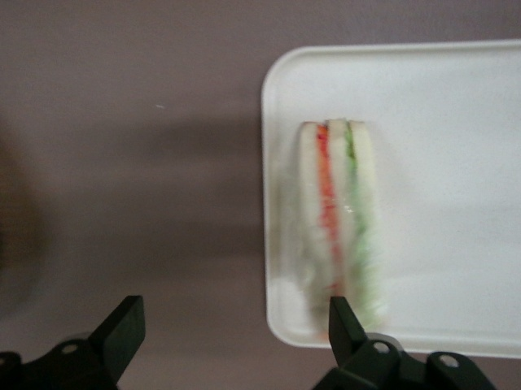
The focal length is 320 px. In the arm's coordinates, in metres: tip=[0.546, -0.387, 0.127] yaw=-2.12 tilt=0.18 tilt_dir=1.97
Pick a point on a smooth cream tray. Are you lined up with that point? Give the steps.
Smooth cream tray: at (455, 162)
Going straight down, the gripper lands at: (262, 216)
Gap right in the image ≈ 0.154 m
Gap up in the image ≈ 0.049 m
Image right, in the arm's axes = (cos(yaw), sin(yaw)) = (cos(-2.12), sin(-2.12)) = (-0.522, -0.853)
Image up, in the arm's axes = (-sin(yaw), cos(yaw)) = (0.853, -0.522)
Move = gap right * image right + gap up * image up = 0.154 * (-0.522, -0.853) + 0.049 * (0.853, -0.522) = (-0.039, -0.157) m
New position = tip + move = (0.546, -0.387) + (-0.039, -0.157) = (0.507, -0.544) m
Distance to move = sqrt((-0.039)^2 + (-0.157)^2) = 0.162 m
Lined up (within 0.02 m)? 0.162 >= 0.02, so no
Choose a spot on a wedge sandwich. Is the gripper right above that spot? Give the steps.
Wedge sandwich: at (338, 219)
Going straight down, the gripper lands at: (262, 216)
Gap right in the image ≈ 0.056 m
Gap up in the image ≈ 0.024 m
Image right, in the arm's axes = (cos(yaw), sin(yaw)) = (cos(-2.12), sin(-2.12)) = (-0.522, -0.853)
Image up, in the arm's axes = (-sin(yaw), cos(yaw)) = (0.853, -0.522)
Move = gap right * image right + gap up * image up = 0.056 * (-0.522, -0.853) + 0.024 * (0.853, -0.522) = (-0.009, -0.060) m
New position = tip + move = (0.546, -0.387) + (-0.009, -0.060) = (0.537, -0.447) m
Distance to move = sqrt((-0.009)^2 + (-0.060)^2) = 0.061 m
Lined up (within 0.02 m)? 0.061 >= 0.02, so no
